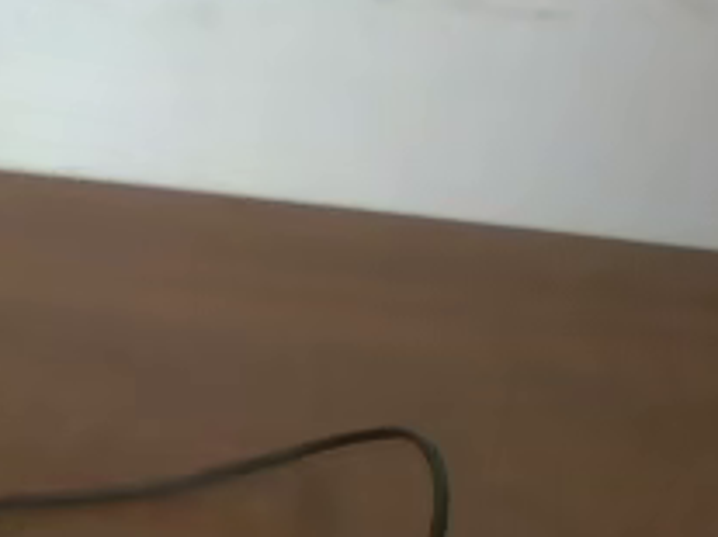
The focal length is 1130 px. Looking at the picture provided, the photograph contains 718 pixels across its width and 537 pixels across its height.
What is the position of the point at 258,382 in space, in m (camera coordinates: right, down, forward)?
(-0.043, 0.047, 0.464)

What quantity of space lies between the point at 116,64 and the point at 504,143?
0.21m

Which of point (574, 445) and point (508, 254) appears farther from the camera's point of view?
point (508, 254)

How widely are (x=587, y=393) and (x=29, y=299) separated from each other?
24.4 cm

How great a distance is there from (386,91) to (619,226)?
0.15m

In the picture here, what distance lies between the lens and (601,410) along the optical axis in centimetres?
48.5

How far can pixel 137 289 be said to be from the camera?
521 millimetres

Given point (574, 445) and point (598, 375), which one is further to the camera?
point (598, 375)

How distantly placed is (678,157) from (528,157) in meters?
0.07

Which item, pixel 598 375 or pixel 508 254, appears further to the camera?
pixel 508 254

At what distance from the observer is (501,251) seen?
612 mm

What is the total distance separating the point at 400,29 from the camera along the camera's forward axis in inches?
23.58

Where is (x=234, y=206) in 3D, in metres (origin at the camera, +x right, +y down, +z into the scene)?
(-0.070, -0.034, 0.620)

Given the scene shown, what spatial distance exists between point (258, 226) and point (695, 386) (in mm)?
224

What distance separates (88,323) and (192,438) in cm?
9.4

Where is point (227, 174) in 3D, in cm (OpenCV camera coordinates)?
(-7.5, -5.2, 63.1)

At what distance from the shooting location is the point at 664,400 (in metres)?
0.50

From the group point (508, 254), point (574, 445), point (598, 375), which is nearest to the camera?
point (574, 445)

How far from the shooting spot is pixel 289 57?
60.4 cm

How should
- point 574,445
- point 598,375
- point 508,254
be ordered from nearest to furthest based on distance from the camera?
point 574,445
point 598,375
point 508,254

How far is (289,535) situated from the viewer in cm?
38.0

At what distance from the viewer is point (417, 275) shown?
573 mm

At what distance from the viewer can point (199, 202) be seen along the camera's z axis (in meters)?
0.62
